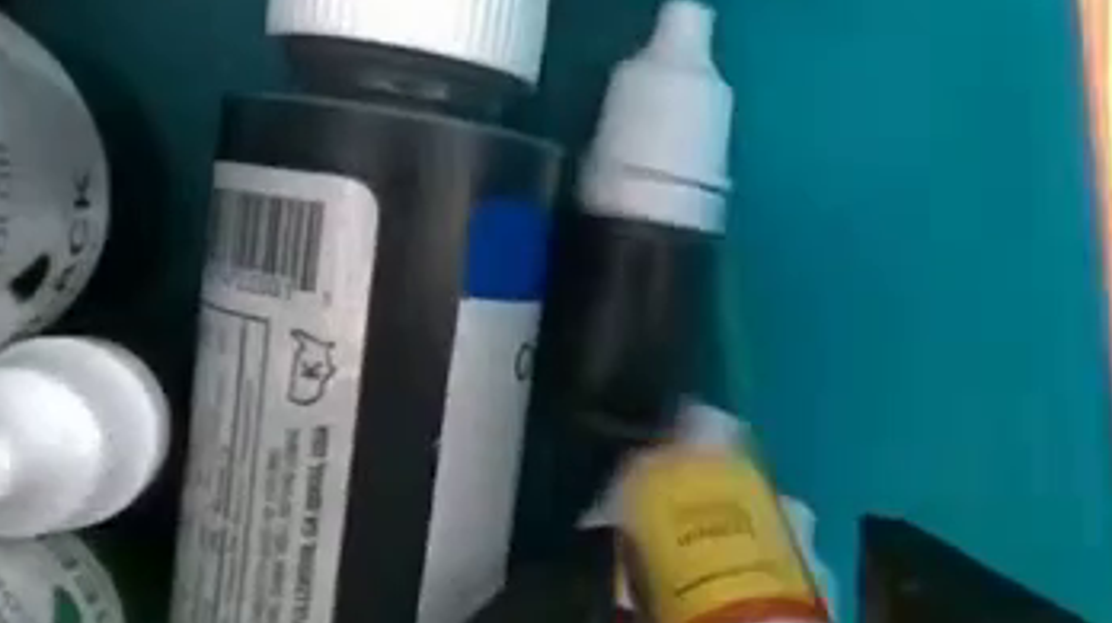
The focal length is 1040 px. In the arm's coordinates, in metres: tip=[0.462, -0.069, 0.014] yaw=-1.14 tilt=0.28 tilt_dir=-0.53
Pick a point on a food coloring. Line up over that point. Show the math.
Food coloring: pixel (704, 563)
Where the gripper would land: (727, 546)
Offset right in the picture ~ -0.006 m
Offset up in the picture ~ 0.004 m
Picture right, in the arm's axes = (cos(yaw), sin(yaw)) = (cos(-1.14), sin(-1.14)) = (0.418, -0.909)
Picture up, in the arm's axes = (-sin(yaw), cos(yaw)) = (0.909, 0.418)
Move = offset right * picture right + offset up * picture up = -0.006 * (0.418, -0.909) + 0.004 * (0.909, 0.418) = (0.001, 0.007) m
New position = tip + move = (0.462, -0.069) + (0.001, 0.007) = (0.463, -0.062) m
Distance to move = sqrt(0.001**2 + 0.007**2) = 0.007 m
Lined up to begin with (within 0.02 m)? 0.007 < 0.02, so yes
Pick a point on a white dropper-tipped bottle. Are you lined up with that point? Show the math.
White dropper-tipped bottle: pixel (43, 432)
Where the gripper would land: (727, 546)
Offset right in the picture ~ -0.062 m
Offset up in the picture ~ 0.018 m
Picture right, in the arm's axes = (cos(yaw), sin(yaw)) = (cos(-1.14), sin(-1.14)) = (0.418, -0.909)
Picture up, in the arm's axes = (-sin(yaw), cos(yaw)) = (0.909, 0.418)
Move = offset right * picture right + offset up * picture up = -0.062 * (0.418, -0.909) + 0.018 * (0.909, 0.418) = (-0.010, 0.064) m
New position = tip + move = (0.462, -0.069) + (-0.010, 0.064) = (0.452, -0.005) m
Distance to move = sqrt((-0.010)**2 + 0.064**2) = 0.065 m
Lined up (within 0.02 m)? 0.065 >= 0.02, so no
